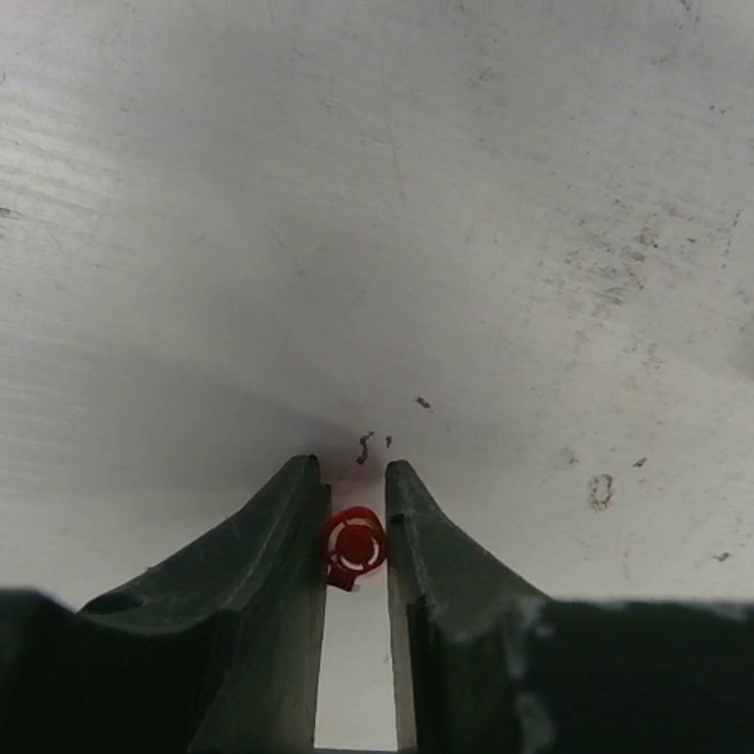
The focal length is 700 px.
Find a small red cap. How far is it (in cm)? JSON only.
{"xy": [354, 545], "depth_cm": 13.7}
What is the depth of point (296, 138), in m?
0.114
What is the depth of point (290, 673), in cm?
9.0
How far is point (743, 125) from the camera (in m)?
0.127
